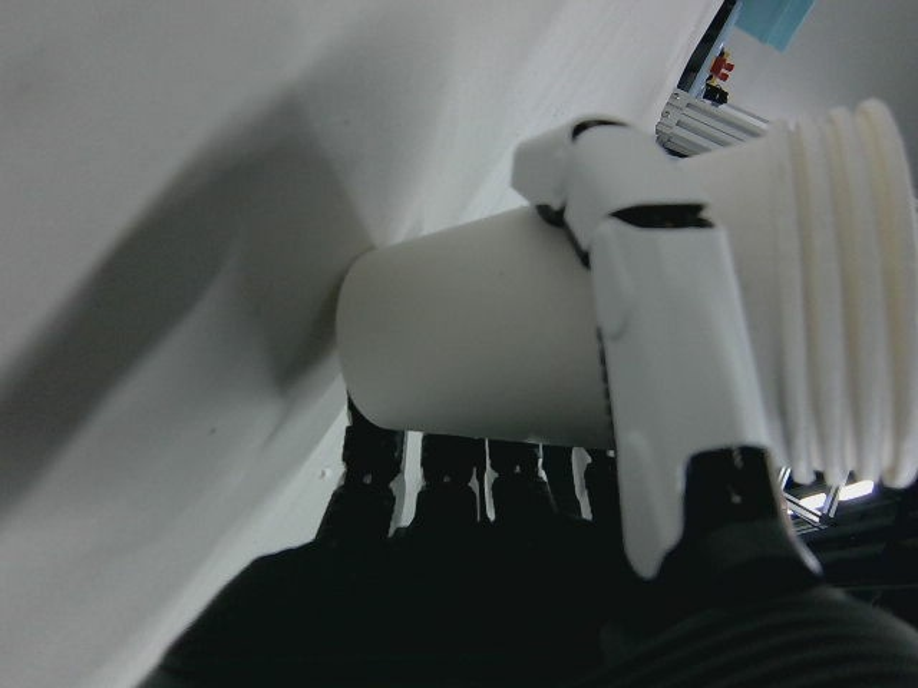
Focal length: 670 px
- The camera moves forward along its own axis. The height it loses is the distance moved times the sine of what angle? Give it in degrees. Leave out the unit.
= 11
